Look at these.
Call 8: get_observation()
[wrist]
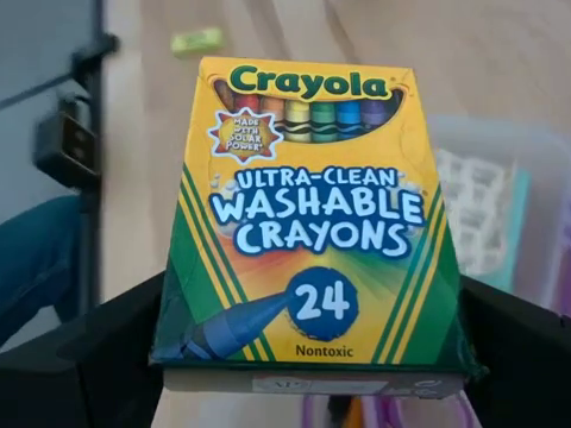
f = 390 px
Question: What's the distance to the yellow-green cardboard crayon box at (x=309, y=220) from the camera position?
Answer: 8.9 cm

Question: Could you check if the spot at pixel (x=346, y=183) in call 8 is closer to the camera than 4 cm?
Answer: No

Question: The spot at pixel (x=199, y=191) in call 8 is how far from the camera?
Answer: 9.2 cm

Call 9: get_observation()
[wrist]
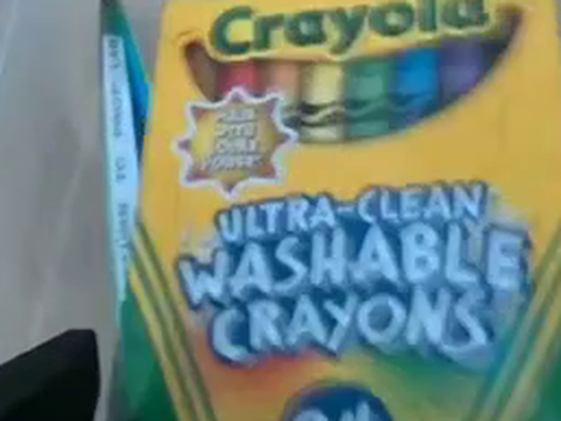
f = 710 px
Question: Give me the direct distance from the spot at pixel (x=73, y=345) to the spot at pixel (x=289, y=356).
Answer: 3.1 cm

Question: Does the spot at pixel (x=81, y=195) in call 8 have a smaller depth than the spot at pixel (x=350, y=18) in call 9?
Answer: No

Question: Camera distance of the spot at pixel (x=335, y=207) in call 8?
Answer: 9.2 cm

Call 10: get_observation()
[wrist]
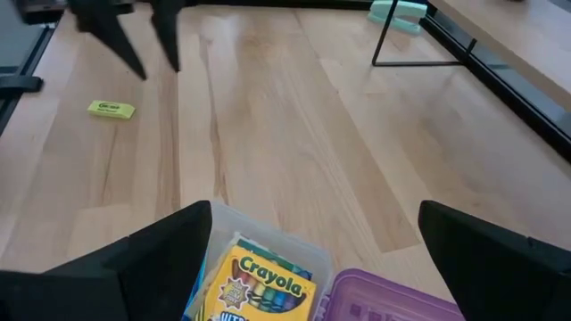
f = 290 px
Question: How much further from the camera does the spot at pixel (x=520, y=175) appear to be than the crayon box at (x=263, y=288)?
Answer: 17.7 cm

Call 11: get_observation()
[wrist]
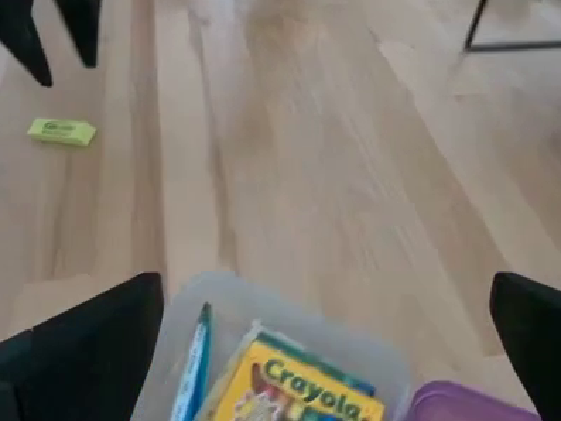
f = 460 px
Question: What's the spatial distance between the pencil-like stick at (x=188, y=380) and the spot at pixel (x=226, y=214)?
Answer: 12.6 cm

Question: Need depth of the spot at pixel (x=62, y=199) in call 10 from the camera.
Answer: 27.3 cm

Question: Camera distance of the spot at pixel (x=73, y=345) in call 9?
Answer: 9.7 cm

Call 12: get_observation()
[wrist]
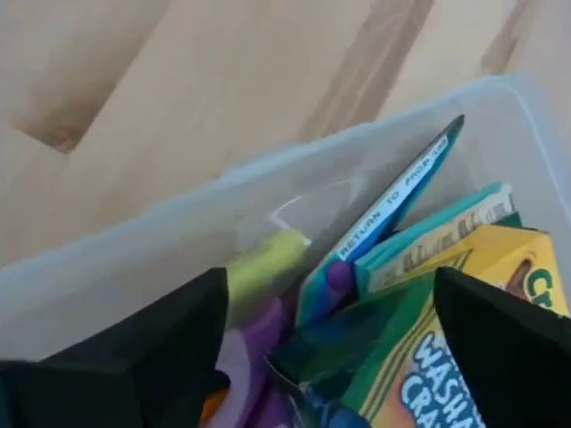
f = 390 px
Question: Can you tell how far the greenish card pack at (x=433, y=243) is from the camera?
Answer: 13.5 cm

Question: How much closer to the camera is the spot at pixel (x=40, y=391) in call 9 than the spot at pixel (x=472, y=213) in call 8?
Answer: 13.9 cm

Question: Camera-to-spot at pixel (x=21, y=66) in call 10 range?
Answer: 38.2 cm

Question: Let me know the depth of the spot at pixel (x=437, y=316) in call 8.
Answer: 8.0 cm

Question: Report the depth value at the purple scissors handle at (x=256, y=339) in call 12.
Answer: 12.1 cm

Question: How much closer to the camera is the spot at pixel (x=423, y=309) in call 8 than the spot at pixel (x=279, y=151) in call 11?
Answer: 29.6 cm

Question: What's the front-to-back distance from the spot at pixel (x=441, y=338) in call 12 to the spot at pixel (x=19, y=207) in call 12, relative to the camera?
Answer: 2.3 cm

